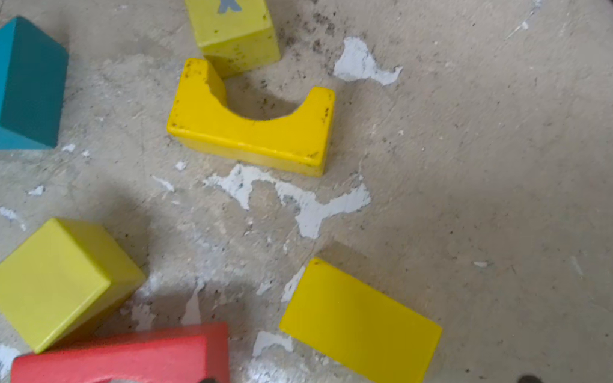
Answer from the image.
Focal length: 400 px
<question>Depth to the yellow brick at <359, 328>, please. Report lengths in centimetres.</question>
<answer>16 centimetres</answer>
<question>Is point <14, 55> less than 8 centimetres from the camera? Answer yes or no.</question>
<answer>no</answer>
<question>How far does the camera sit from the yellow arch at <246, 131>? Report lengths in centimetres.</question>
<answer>15 centimetres</answer>
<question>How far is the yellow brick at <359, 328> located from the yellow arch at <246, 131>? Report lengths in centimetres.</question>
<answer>8 centimetres</answer>
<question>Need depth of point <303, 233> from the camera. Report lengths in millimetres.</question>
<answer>177 millimetres</answer>
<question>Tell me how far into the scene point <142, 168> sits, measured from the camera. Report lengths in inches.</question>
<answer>7 inches</answer>
